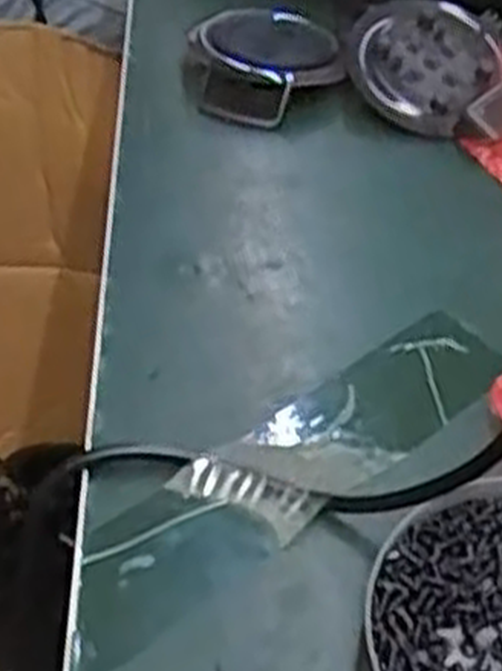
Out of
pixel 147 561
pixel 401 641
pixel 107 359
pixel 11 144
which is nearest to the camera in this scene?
pixel 401 641

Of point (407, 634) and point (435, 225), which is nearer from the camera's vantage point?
point (407, 634)

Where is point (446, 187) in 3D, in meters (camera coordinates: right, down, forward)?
(0.094, -0.071, 0.534)

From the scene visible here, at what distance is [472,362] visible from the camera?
451 mm

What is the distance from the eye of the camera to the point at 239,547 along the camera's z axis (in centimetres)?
37.6

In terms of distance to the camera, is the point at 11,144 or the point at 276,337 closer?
the point at 276,337

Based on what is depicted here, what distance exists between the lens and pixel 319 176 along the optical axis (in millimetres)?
538

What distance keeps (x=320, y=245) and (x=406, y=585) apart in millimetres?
186

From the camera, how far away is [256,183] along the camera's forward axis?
52.8 centimetres

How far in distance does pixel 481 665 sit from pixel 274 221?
0.23 metres

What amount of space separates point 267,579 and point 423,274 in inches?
6.57

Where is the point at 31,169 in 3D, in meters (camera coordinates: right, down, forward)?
(-0.179, -0.136, 0.931)

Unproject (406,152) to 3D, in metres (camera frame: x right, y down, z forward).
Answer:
(0.078, -0.091, 0.557)

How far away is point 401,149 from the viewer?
558 mm

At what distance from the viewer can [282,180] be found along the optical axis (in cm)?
53.3

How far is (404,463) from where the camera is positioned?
406 millimetres

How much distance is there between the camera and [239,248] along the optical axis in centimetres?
49.0

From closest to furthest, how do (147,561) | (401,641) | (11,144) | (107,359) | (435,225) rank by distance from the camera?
(401,641), (147,561), (107,359), (435,225), (11,144)

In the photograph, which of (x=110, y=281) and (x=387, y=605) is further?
(x=110, y=281)

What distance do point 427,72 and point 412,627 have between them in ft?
1.08

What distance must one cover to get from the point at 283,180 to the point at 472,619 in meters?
0.25

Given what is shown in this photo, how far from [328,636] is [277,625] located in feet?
0.05

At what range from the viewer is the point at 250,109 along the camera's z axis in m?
0.57
